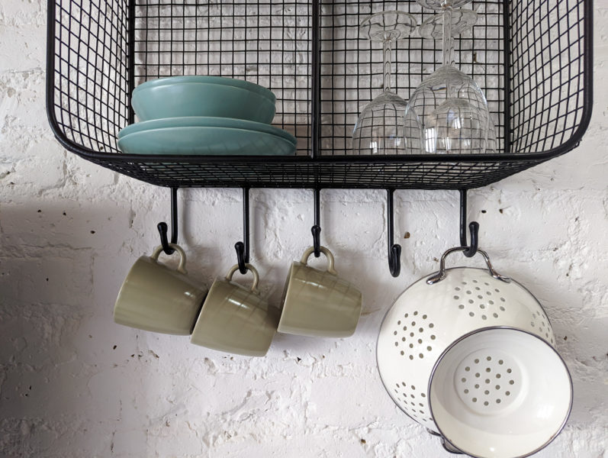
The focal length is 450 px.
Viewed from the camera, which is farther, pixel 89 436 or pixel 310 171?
pixel 89 436

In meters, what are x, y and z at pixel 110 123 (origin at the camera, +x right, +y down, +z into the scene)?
(-0.35, -0.19, 0.82)

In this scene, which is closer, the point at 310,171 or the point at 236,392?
the point at 310,171

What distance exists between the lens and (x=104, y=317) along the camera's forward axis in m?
0.86

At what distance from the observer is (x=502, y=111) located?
807 mm

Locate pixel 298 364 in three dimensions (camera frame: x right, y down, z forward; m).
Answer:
(-0.01, 0.25, 0.85)

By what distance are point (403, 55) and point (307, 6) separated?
0.20 meters

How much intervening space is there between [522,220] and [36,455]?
3.32ft

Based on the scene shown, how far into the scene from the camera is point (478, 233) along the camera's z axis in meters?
0.83

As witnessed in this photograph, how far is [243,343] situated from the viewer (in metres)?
0.73

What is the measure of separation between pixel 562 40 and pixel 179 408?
0.96 metres

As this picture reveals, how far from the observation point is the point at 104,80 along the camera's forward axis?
85 cm

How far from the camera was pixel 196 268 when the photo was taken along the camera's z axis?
2.77 feet

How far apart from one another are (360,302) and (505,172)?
30 centimetres

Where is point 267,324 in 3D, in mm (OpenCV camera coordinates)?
(-61, 159, 753)

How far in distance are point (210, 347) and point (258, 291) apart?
13 centimetres

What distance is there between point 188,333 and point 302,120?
1.40 feet

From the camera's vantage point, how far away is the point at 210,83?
61cm

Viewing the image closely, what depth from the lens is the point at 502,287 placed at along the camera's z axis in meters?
0.75

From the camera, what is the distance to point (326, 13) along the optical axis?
82cm
